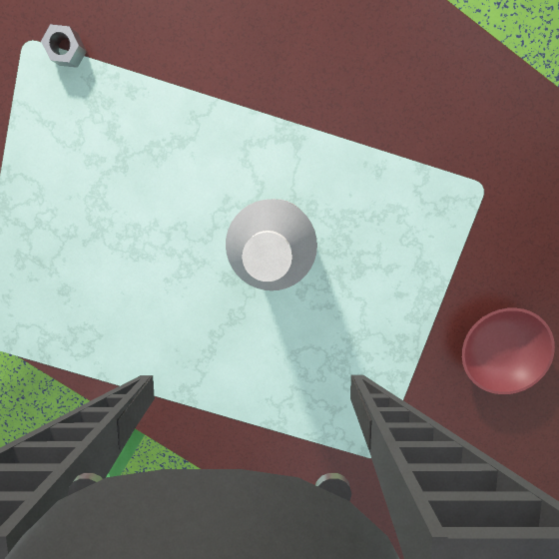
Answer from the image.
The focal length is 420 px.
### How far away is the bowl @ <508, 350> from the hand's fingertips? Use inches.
Roughly 16.7 inches.

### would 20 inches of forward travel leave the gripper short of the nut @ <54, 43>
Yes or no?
No.

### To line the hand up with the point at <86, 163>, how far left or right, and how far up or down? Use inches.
Left: 7.8 inches; up: 4.1 inches.

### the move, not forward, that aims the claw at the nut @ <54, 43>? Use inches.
Left: 8.5 inches; up: 8.6 inches.

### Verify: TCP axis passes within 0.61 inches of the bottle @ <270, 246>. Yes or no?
No.

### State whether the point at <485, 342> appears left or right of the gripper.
Right.

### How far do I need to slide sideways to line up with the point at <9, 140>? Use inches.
Left: 10.9 inches.

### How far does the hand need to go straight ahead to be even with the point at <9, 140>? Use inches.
Roughly 12.8 inches.

